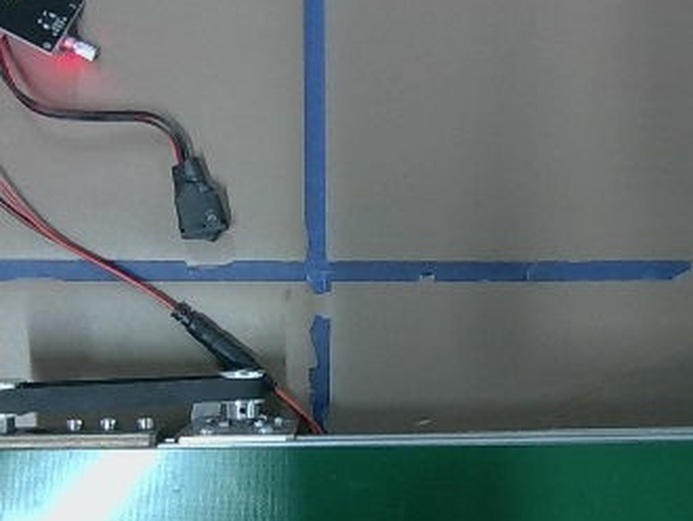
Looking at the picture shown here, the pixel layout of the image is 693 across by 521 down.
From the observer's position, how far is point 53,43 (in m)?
0.46

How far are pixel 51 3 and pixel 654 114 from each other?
290mm

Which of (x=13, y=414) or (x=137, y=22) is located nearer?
(x=13, y=414)

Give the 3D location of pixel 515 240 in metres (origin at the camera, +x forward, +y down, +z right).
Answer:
(0.478, -0.010, 0.083)

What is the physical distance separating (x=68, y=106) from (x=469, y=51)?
192mm

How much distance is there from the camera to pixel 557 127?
479 mm

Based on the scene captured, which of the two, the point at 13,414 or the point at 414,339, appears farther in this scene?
the point at 414,339

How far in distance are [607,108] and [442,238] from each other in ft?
0.34

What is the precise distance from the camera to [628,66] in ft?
1.57

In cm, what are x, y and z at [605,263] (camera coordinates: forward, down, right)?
(47.9, 0.1, 12.9)

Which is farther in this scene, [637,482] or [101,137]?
[101,137]

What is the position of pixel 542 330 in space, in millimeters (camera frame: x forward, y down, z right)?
(477, 35, 97)

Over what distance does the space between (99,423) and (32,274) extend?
93mm

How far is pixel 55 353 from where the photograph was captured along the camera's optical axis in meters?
0.47

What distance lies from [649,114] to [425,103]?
4.40 inches

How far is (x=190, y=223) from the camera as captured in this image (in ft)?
1.52

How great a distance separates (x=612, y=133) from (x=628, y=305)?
0.09m

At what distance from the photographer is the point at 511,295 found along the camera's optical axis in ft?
1.57

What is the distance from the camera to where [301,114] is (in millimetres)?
476

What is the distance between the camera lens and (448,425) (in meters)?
0.47

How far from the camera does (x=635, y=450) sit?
0.40 m
